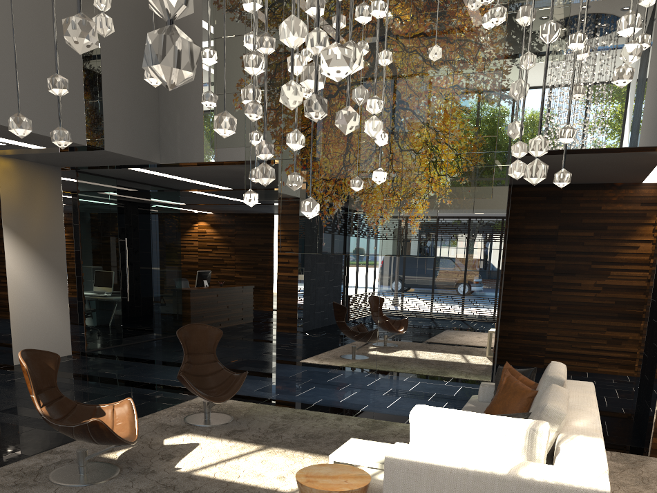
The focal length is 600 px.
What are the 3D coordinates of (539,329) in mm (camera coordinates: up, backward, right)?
(-1293, -9398, 3332)

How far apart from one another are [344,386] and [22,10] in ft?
17.3

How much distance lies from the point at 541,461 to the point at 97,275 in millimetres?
8542

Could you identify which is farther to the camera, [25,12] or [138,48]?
[138,48]

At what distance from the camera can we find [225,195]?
12.8 m

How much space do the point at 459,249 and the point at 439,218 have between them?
0.42 m

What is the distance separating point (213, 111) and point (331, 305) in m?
2.60

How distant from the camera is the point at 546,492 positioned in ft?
8.30

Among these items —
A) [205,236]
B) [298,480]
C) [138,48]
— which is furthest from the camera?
[205,236]

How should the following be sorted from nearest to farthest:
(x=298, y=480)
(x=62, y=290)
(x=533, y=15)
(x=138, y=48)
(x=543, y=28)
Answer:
(x=543, y=28) < (x=533, y=15) < (x=298, y=480) < (x=138, y=48) < (x=62, y=290)

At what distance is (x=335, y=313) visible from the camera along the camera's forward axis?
24.8 ft

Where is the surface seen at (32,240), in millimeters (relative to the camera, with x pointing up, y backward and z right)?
(78, -8682, -4207)

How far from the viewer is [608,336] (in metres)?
9.00

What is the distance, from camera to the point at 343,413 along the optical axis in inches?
242

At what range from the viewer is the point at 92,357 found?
9.06 m

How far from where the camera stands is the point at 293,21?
41.0 inches

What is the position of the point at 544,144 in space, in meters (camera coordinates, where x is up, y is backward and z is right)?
(0.18, -1.14, 0.39)

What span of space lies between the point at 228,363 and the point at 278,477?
485 centimetres

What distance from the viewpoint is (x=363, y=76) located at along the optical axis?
257 inches

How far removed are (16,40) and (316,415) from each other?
15.7ft

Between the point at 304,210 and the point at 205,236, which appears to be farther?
the point at 205,236

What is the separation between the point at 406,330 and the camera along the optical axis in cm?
720

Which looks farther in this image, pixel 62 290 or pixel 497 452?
pixel 62 290
